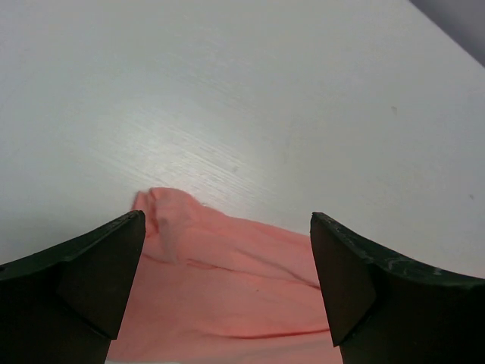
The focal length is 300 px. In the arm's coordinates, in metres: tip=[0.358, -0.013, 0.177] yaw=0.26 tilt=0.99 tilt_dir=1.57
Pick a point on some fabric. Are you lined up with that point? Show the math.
Fabric: at (226, 291)
Going straight down, the gripper lands at: (171, 209)
Gap right in the image ~ 0.060 m
Gap up in the image ~ -0.089 m
Image right, in the arm's axes = (cos(yaw), sin(yaw)) = (cos(0.26), sin(0.26)) = (0.966, 0.257)
Image up, in the arm's axes = (-sin(yaw), cos(yaw)) = (-0.257, 0.966)
Move = gap right * image right + gap up * image up = 0.060 * (0.966, 0.257) + (-0.089) * (-0.257, 0.966) = (0.081, -0.071) m
Goal = tip + move = (0.358, -0.013) + (0.081, -0.071) = (0.439, -0.084) m
Length of the move = sqrt(0.081**2 + (-0.071)**2) = 0.108 m
Lined up (within 0.02 m)? 0.108 >= 0.02, so no
